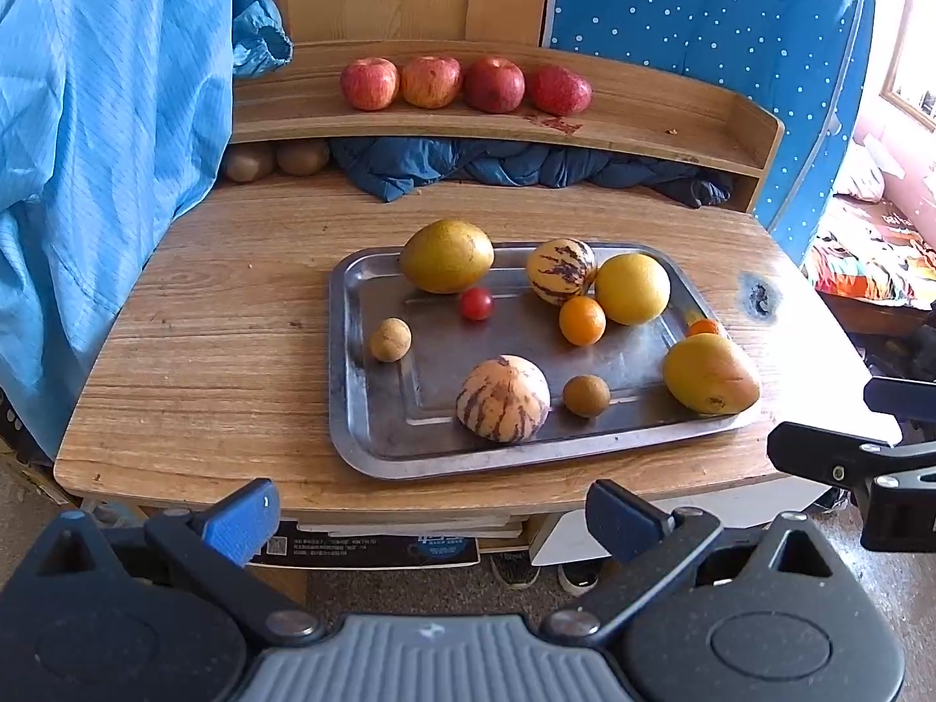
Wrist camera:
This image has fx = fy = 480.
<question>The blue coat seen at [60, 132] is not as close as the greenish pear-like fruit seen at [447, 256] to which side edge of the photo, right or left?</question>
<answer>Right</answer>
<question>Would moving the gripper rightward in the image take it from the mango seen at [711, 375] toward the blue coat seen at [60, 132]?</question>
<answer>No</answer>
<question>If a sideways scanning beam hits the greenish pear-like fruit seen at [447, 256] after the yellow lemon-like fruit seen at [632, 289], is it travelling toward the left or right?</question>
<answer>Left</answer>
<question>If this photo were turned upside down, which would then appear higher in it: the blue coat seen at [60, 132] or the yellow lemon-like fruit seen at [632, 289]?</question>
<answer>The yellow lemon-like fruit</answer>
